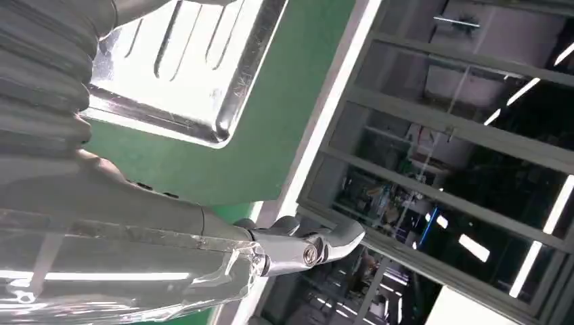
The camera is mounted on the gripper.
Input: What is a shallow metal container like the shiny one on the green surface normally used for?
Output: It is normally used for holding or carrying items.
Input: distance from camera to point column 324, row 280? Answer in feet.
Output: 9.7 feet
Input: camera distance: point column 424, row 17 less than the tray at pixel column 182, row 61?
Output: no
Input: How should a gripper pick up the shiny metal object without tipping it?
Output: Grip its rim firmly and keep it level.
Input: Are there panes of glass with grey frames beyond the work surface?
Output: Yes, there are framed glass panes.
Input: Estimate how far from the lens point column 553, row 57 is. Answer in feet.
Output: 8.7 feet
